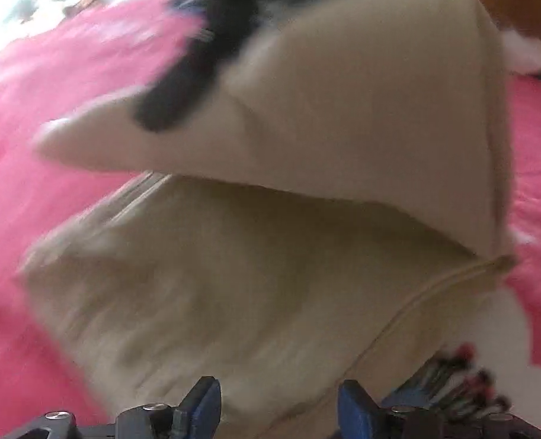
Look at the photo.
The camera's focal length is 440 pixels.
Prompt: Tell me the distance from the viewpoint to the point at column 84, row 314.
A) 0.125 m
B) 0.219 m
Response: B)

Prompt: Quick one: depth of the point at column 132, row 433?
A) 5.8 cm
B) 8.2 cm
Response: B)

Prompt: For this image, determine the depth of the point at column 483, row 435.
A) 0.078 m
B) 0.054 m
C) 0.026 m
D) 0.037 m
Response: A)

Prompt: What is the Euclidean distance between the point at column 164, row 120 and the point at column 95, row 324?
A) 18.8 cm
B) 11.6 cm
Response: B)

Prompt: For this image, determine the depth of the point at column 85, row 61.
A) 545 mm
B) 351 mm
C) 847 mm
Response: A)

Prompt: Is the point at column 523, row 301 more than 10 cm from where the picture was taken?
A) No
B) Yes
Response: B)

